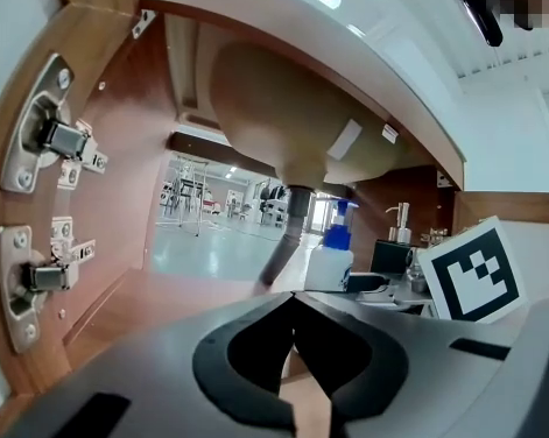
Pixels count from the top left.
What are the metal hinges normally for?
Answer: Letting cabinet doors swing open and shut
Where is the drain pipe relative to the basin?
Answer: The drain pipe is under the basin.
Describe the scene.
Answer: A gripper with black fingers points into a wooden sink cabinet with metal hinges on the left and a beige basin overhead. A pump bottle with a blue top stands near a drain pipe, and a black and white square marker is on the right. Through the opening, a bright room with a shiny floor is visible.
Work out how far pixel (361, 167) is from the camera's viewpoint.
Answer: 10.6 inches
